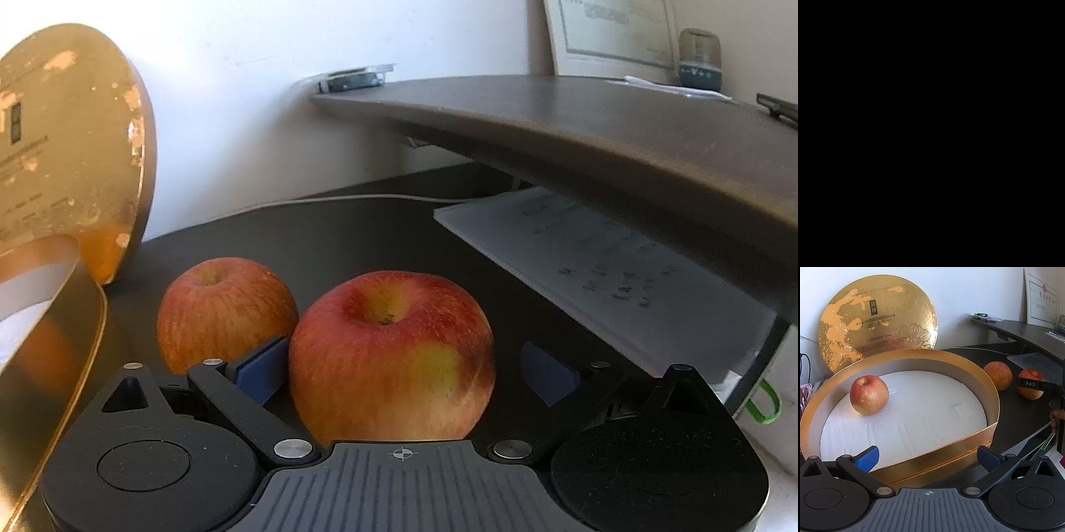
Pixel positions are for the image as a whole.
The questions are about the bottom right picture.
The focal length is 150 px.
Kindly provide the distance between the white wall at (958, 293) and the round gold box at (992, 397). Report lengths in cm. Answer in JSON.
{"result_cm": 46.1}

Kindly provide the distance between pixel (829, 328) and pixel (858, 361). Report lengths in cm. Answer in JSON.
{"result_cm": 14.8}

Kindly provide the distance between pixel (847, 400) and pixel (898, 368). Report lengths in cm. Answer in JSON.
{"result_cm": 16.4}

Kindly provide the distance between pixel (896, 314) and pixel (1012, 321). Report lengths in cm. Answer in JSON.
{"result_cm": 53.2}

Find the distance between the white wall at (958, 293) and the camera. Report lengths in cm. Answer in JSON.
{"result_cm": 47.1}

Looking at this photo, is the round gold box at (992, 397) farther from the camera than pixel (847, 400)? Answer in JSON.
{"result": false}

